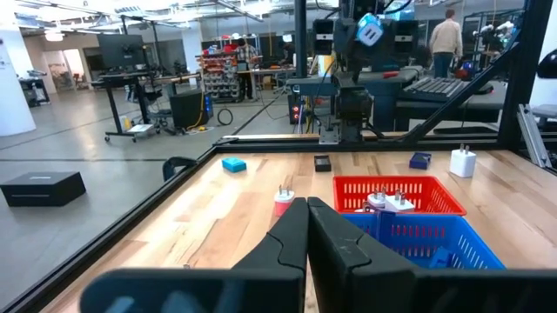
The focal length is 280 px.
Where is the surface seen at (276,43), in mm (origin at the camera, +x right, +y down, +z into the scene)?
(-79, -1944, 4707)

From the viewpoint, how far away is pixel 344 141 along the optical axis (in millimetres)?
725

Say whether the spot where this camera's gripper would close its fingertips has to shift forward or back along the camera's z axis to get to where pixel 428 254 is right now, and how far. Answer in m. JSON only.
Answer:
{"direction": "forward", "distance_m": 0.224}

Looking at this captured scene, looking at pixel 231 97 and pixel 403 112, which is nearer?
pixel 403 112

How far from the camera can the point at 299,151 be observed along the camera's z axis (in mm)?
740

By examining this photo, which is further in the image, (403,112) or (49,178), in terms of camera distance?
(49,178)

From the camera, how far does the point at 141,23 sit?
4508 millimetres

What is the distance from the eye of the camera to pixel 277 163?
67.6cm

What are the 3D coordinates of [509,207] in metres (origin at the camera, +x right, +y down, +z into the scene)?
(0.355, 0.075, 0.432)

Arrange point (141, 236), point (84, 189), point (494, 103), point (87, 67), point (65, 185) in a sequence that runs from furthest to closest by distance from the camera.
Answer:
point (87, 67) → point (84, 189) → point (65, 185) → point (494, 103) → point (141, 236)

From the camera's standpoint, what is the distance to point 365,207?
0.403 meters

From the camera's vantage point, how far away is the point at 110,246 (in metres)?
0.406

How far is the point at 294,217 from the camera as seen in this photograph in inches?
3.33

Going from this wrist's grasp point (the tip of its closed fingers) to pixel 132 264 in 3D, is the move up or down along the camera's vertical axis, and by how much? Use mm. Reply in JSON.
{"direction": "down", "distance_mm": 120}

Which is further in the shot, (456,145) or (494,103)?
(494,103)

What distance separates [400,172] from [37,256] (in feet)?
7.031

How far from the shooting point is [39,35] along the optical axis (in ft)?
14.747

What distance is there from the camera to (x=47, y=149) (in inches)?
147.76

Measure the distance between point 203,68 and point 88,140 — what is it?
2063 millimetres

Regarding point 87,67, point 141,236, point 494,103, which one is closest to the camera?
point 141,236

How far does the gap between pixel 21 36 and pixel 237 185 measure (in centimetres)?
583.2

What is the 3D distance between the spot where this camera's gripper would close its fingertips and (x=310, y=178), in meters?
0.479

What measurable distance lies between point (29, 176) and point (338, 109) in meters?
3.027

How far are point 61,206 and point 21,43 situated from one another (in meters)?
3.741

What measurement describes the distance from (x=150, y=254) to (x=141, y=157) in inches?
126.67

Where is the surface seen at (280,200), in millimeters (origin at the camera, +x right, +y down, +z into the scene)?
(-1, 65, 446)

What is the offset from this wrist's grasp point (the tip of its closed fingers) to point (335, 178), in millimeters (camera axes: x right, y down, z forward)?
(75, 11, 330)
